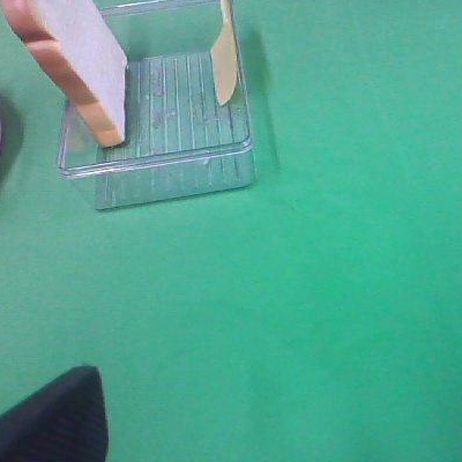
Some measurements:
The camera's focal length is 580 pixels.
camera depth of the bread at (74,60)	400mm
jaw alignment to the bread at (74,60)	left: 159mm, up: 53mm
